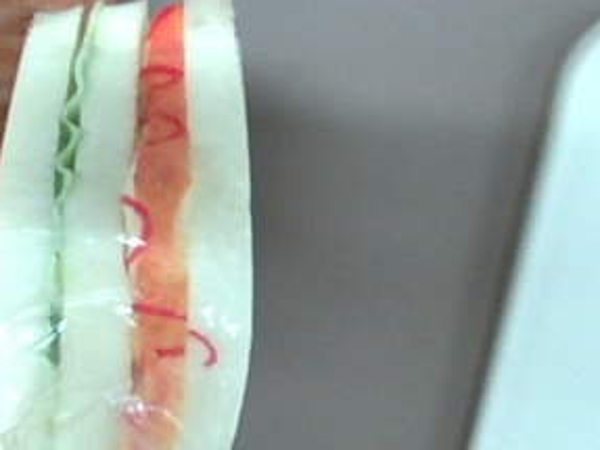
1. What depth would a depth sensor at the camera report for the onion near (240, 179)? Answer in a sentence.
No onion in view, so I can't say.
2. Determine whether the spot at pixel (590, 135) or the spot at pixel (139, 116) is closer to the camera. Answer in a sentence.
Checking the spot at pixel (590, 135) against the spot at pixel (139, 116), the one with less depth is the spot at pixel (139, 116).
